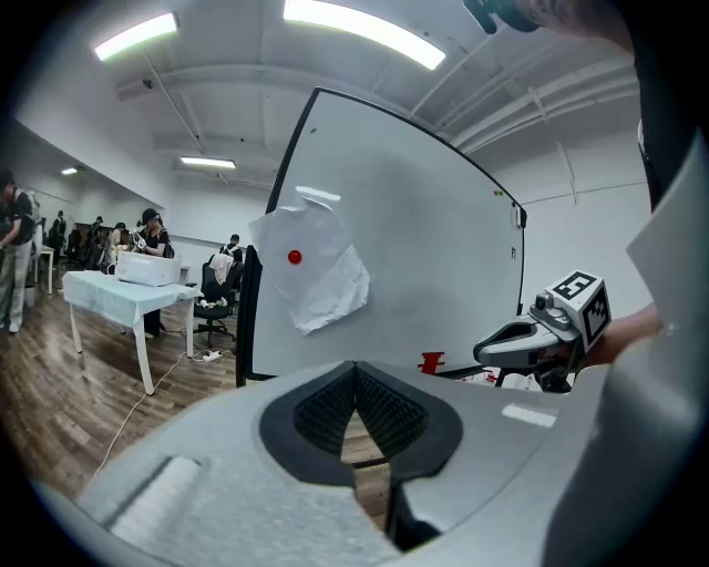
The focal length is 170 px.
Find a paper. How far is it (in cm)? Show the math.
Pixel: (326, 286)
Opposite edges: (272, 283), (349, 241)
Apparent span = √((349 − 272)² + (283 − 241)²) = 88 px
Real span ≈ 20.9 cm
Distance from the camera = focal length × real span / apparent span = 170 × 20.9 / 88 = 40.4 cm
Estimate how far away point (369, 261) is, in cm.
44.0
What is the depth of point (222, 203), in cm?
328.1
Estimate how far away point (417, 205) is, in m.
0.479
